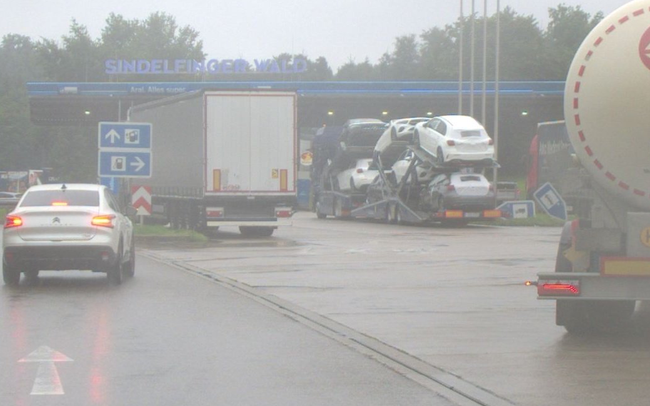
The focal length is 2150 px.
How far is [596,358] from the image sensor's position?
1986 cm

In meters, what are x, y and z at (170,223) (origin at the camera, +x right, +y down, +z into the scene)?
(-4.08, 0.54, 56.28)

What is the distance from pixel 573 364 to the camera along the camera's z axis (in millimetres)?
17902

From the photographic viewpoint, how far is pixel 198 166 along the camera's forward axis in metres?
57.2

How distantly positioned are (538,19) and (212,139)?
37.5 m

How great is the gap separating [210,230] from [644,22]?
34792mm

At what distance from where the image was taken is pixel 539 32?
20.1 m

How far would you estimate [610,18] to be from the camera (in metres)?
20.1

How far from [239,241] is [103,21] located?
7557 mm

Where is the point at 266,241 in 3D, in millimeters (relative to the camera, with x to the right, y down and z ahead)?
(-1562, 1021, 57346)

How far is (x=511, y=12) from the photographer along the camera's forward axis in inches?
792

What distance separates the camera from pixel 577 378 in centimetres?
1677

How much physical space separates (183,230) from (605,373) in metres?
37.0

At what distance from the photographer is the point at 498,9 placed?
20.2 metres

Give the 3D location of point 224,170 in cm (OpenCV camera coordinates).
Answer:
(-267, -86, 5694)

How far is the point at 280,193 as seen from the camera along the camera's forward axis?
5743 cm

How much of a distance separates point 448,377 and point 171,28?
43.7 metres

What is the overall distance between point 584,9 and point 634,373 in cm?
423
